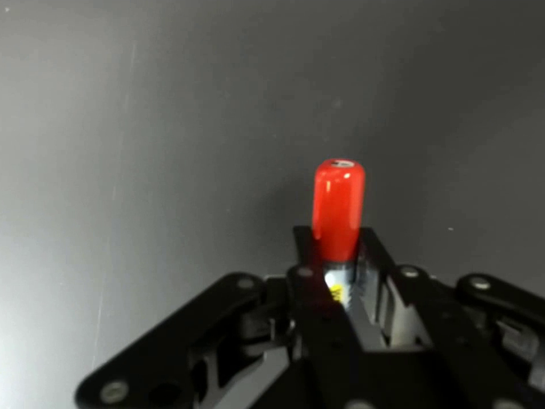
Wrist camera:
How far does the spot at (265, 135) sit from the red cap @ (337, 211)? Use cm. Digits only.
5.2
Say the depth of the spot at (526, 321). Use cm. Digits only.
10.7
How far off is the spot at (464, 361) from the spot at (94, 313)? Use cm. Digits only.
17.3
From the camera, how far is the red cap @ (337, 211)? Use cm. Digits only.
15.9
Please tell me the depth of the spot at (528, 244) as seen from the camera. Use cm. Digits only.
23.1
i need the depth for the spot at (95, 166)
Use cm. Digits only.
17.9
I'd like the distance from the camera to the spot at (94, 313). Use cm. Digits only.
20.2
